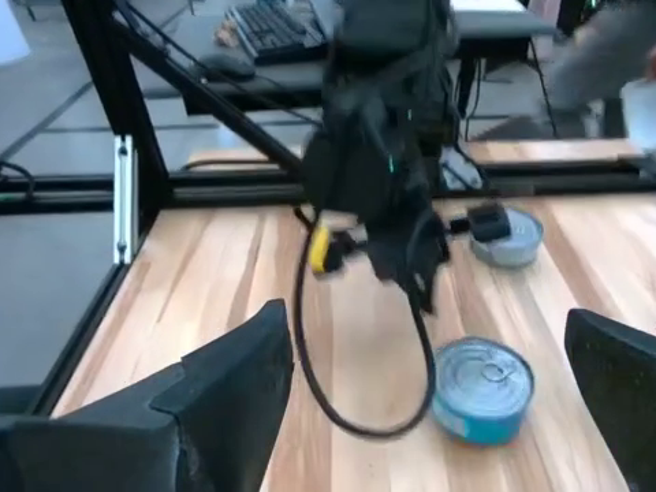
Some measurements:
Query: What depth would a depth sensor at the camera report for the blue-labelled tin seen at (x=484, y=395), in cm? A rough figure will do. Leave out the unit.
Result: 36
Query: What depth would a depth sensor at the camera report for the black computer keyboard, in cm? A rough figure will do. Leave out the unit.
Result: 91
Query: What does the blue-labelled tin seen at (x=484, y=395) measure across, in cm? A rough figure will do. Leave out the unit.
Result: 8
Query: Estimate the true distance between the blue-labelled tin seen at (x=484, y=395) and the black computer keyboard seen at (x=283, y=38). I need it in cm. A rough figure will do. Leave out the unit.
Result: 84
